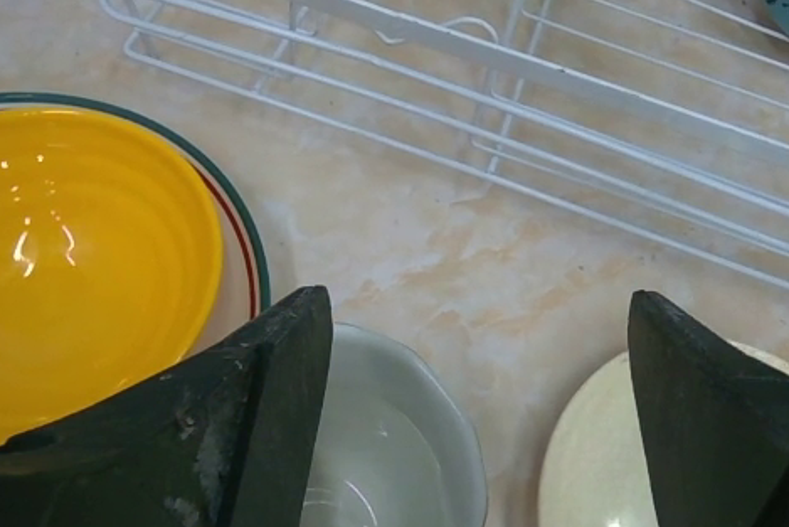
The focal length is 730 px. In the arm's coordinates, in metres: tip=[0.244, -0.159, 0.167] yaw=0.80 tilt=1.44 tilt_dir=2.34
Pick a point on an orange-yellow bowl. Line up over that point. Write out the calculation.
Orange-yellow bowl: pixel (2, 275)
Going straight down, the gripper lands at: (440, 384)
Gap right in the picture ≈ -0.144 m
Gap up in the picture ≈ 0.052 m
Picture right, in the arm's axes = (cos(yaw), sin(yaw)) = (cos(0.80), sin(0.80)) = (0.697, 0.717)
Picture up, in the arm's axes = (-sin(yaw), cos(yaw)) = (-0.717, 0.697)
Move = gap right × picture right + gap up × picture up = -0.144 × (0.697, 0.717) + 0.052 × (-0.717, 0.697) = (-0.138, -0.067) m
New position = tip + move = (0.244, -0.159) + (-0.138, -0.067) = (0.106, -0.226) m
Length of the move = √((-0.138)² + (-0.067)²) = 0.153 m
Lined up before the move (within 0.02 m)? 0.153 ≥ 0.02, so no
